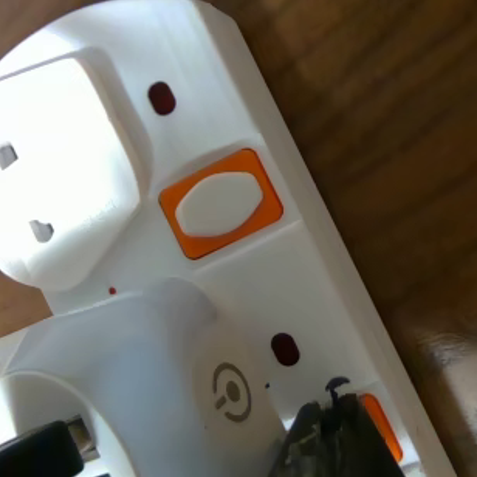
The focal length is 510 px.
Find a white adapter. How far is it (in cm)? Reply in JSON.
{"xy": [138, 192], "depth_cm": 9.8}
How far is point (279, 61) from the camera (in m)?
0.112
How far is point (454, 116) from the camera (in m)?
0.102
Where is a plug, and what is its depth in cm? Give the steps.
Pixel: (42, 154)
Opposite edges: (0, 79), (94, 267)
Apparent span = sqrt((94 - 0)**2 + (267 - 79)**2) = 210 px
True span ~ 4.4 cm
Distance from the camera = focal length * true span / apparent span = 510 * 4.4 / 210 = 10.7 cm
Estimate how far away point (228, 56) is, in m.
0.100
